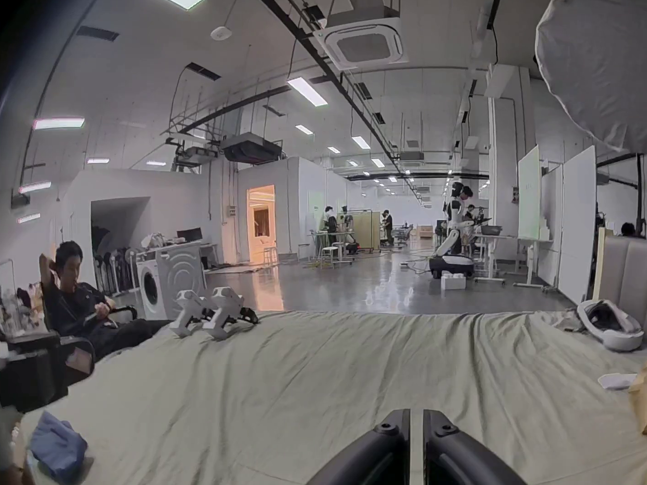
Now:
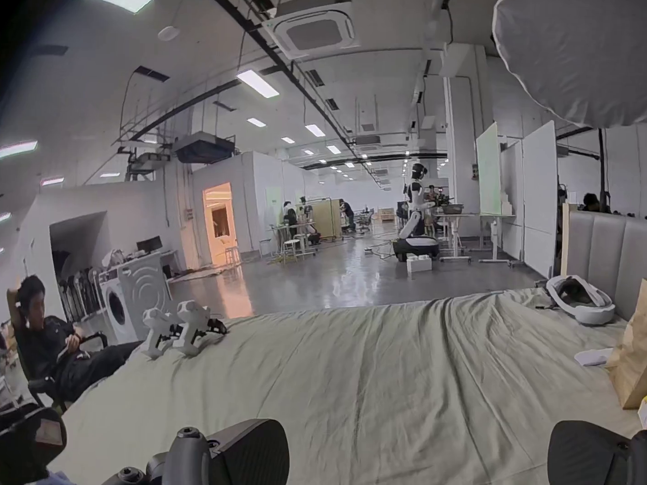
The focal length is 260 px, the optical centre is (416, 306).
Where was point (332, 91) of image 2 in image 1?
[379, 105]
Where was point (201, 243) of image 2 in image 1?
[240, 240]
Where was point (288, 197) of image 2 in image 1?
[330, 204]
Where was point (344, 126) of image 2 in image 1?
[389, 140]
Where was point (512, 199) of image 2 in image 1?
[550, 225]
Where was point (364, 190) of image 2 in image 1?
[404, 205]
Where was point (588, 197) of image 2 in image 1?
[626, 226]
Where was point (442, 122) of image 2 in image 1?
[485, 143]
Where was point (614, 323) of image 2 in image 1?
[641, 350]
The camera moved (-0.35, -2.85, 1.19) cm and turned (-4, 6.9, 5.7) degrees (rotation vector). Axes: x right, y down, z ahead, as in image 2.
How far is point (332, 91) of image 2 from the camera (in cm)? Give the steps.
Same point in image 1: (379, 105)
Lens distortion: too large to triangulate
Estimated depth: about 496.4 cm
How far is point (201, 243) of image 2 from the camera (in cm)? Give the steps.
Same point in image 1: (240, 240)
Lens distortion: too large to triangulate
Estimated depth: about 533.8 cm
